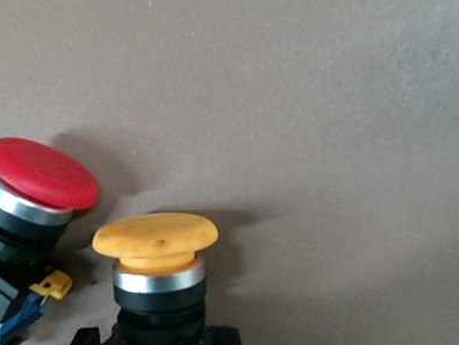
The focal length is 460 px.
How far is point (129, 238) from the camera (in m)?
0.131
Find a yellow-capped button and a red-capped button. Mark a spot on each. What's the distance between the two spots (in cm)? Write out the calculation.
Yellow-capped button: at (157, 242), depth ≈ 13.0 cm
Red-capped button: at (37, 170), depth ≈ 14.0 cm
Offset across the image ≈ 4.3 cm
Depth offset = 14.0 - 13.0 = 1.0 cm
Straight-line distance = √(offset across the image² + depth offset²) = √(4.3² + 1.0²) = 4.4 cm
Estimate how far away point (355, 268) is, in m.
0.149
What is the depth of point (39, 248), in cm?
14.7
